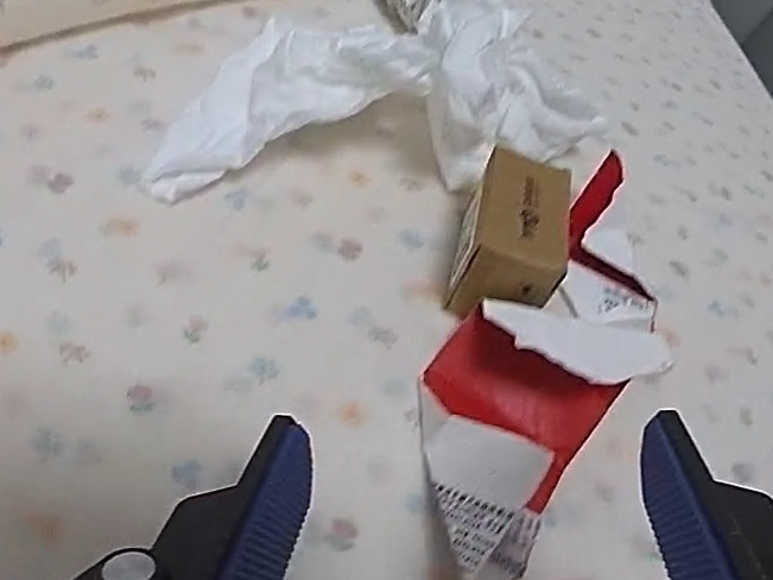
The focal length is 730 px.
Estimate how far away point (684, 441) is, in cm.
10.7
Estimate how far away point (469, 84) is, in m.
0.212
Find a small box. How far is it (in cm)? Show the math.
Location: (508, 252)
Edge pixels: (464, 227), (567, 255)
Size in the image = √((567 - 464)² + (255 - 227)²) = 107 px
Real size ≈ 2.9 cm
Depth = focal length · real size / size in the image = 730 · 2.9 / 107 = 19.8 cm
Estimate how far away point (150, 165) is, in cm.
19.9
